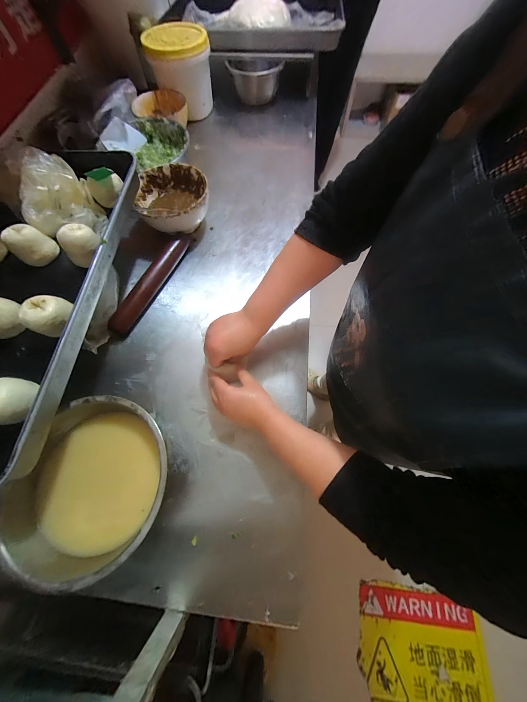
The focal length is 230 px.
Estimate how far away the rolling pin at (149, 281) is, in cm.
49.4
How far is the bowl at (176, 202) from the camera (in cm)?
54.7
